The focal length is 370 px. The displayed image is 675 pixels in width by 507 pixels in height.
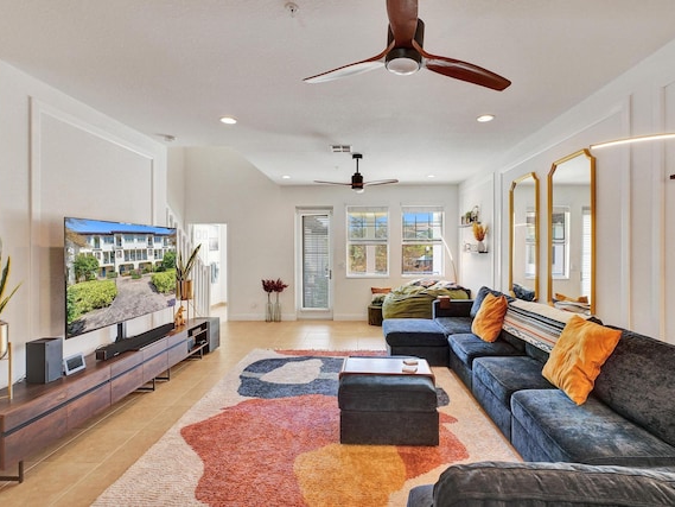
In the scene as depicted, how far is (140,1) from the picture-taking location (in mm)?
1898

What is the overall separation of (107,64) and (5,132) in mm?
886

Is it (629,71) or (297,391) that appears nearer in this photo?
(629,71)

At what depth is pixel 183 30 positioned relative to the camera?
2.13 m

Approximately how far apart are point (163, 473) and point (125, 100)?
2876 millimetres

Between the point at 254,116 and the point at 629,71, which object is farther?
the point at 254,116

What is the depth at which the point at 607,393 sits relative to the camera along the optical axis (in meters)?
2.14

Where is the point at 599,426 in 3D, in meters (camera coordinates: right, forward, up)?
(1.39, 1.88, -0.91)

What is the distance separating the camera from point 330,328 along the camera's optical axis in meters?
6.46

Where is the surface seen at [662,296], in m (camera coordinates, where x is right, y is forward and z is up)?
(2.04, 2.22, -0.27)

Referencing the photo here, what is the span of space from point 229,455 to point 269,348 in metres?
2.69

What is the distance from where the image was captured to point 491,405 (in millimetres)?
2842

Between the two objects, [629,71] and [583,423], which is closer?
[583,423]

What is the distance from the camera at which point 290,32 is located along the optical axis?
83.7 inches

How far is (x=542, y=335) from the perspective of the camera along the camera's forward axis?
9.84ft

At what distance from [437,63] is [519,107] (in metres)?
1.84

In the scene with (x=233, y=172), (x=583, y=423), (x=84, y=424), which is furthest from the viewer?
(x=233, y=172)

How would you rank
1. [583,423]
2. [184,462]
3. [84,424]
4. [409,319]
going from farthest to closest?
[409,319] → [84,424] → [184,462] → [583,423]

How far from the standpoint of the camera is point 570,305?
126 inches

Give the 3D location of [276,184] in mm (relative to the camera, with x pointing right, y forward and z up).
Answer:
(-1145, 7070, 1315)

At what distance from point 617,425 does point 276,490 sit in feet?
6.17

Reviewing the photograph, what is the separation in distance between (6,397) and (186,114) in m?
2.54

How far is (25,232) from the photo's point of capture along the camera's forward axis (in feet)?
9.33
